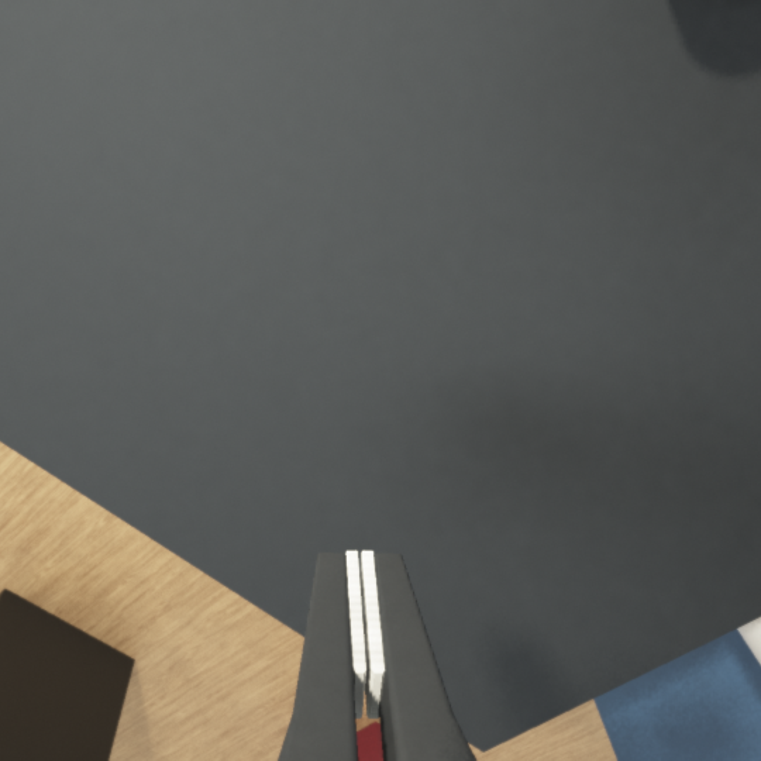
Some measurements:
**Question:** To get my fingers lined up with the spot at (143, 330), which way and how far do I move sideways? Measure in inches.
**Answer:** 2.8 in to the left.

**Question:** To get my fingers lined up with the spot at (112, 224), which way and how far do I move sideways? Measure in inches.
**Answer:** 3.0 in to the left.

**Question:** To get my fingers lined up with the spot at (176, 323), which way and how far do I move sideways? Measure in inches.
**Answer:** 2.3 in to the left.

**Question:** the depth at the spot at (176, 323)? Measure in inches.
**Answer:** Roughly 9.2 in.

